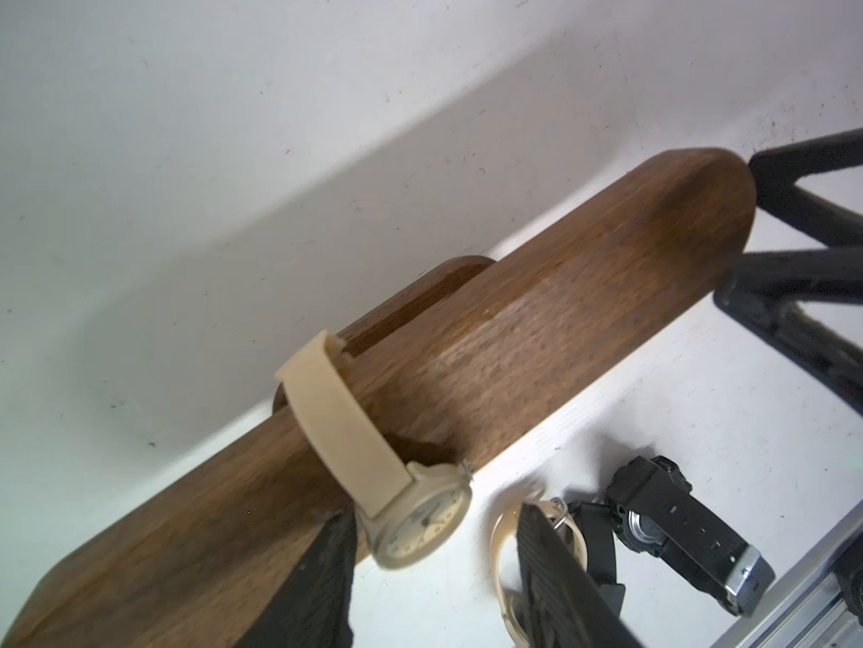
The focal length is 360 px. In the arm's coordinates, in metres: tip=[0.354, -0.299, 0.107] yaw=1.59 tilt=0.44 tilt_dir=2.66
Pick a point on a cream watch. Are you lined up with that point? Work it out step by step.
Cream watch: at (411, 500)
Where the gripper would land: (439, 523)
Gap right in the image: about -0.009 m
Gap up in the image: about 0.009 m
Image right, in the arm's axes = (cos(yaw), sin(yaw)) = (cos(1.59), sin(1.59)) = (-0.019, 1.000)
Image up, in the arm's axes = (-sin(yaw), cos(yaw)) = (-1.000, -0.019)
Move = gap right * image right + gap up * image up = -0.009 * (-0.019, 1.000) + 0.009 * (-1.000, -0.019) = (-0.009, -0.009) m
Target = tip + move = (0.354, -0.299) + (-0.009, -0.009) = (0.345, -0.308) m
Length of the move = sqrt((-0.009)^2 + (-0.009)^2) = 0.013 m
Lined up (within 0.02 m)? 0.013 < 0.02, so yes
